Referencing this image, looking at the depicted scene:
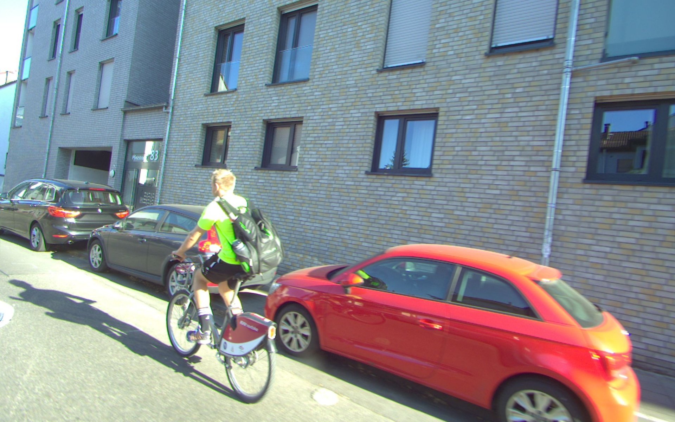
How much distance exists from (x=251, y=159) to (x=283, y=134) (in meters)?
1.08

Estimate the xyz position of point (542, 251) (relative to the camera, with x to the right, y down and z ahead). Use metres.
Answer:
(3.20, 0.47, 5.46)

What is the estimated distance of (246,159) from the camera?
368 inches

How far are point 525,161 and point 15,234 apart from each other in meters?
11.6

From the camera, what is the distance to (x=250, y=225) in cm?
270

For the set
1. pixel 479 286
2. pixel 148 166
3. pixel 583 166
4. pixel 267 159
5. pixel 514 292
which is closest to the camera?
pixel 514 292

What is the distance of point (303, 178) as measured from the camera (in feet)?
26.9

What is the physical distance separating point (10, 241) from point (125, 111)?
243 inches

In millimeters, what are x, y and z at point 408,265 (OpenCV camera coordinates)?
(705, 442, 3538)

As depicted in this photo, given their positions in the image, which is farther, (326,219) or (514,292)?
(326,219)

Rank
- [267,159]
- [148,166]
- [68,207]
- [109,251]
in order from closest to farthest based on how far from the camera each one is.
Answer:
[109,251] < [68,207] < [267,159] < [148,166]

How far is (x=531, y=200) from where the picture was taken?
5.63 meters

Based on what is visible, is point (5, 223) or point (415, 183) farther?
point (5, 223)

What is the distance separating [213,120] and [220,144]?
1.07 metres

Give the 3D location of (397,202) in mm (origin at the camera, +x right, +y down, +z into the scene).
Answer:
(1156, -337, 6862)

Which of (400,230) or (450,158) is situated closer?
(450,158)

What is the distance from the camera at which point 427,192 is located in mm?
6563

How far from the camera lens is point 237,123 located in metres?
9.67

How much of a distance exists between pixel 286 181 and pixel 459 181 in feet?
13.6

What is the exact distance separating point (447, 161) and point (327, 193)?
270cm

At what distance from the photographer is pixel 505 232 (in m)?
5.79

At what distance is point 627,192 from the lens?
4.96 metres

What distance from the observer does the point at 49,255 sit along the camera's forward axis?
7634 mm
